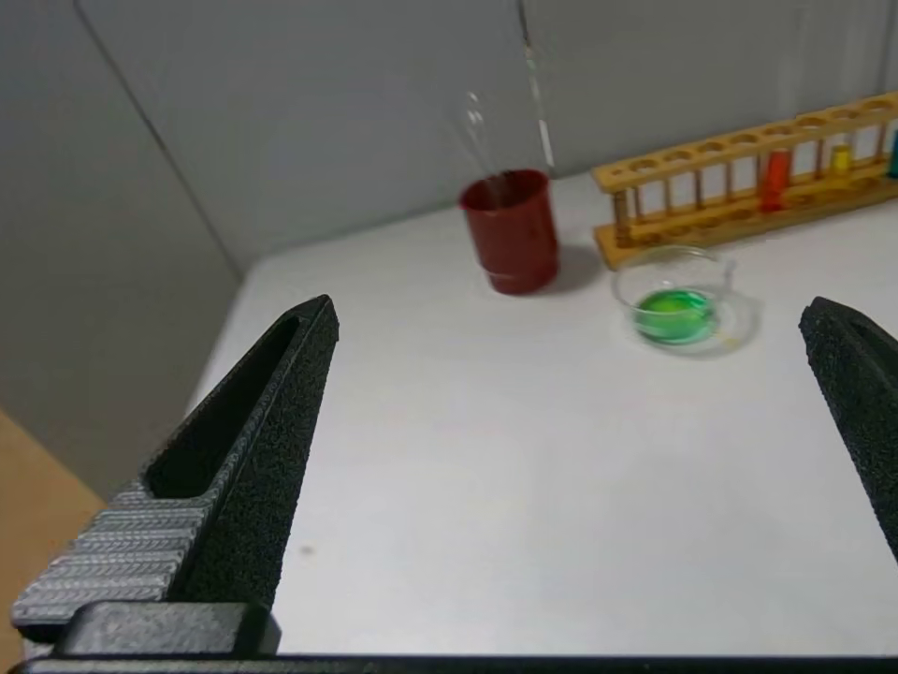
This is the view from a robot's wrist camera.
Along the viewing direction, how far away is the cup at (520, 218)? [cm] Around 50.5 cm.
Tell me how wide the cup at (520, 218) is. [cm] About 7.5 cm.
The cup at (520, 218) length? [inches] Roughly 4.4 in at its longest.
